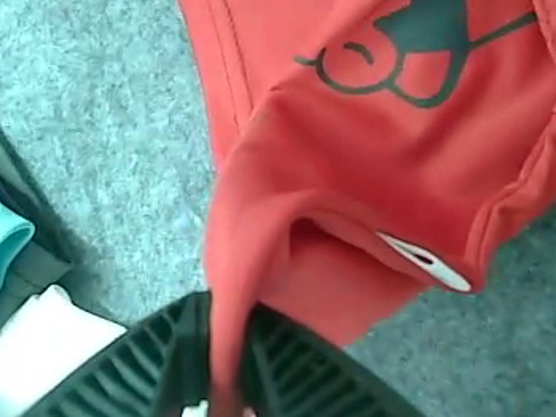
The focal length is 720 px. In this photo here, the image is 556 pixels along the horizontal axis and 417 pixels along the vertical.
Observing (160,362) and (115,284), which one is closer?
(160,362)

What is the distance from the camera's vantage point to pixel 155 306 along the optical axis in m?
0.252

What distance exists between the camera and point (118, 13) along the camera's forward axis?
271 millimetres

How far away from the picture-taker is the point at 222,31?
0.229 meters

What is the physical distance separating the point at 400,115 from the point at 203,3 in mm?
78

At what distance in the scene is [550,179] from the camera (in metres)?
0.191

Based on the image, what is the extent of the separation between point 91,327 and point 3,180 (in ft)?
0.228

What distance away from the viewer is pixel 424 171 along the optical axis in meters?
0.197

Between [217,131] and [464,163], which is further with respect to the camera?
[217,131]

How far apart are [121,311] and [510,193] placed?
13.9cm

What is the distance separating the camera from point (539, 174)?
0.191 metres

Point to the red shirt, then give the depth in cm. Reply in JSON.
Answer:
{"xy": [392, 2], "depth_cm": 20.4}

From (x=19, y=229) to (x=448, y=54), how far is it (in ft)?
0.489

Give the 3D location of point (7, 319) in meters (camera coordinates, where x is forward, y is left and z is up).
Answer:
(0.249, 0.094, -0.038)

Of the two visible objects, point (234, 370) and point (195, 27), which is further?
point (195, 27)

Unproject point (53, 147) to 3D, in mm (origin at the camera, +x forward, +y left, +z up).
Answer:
(271, 85, 23)

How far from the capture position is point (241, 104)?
22.3 centimetres

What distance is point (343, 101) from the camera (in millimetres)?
203
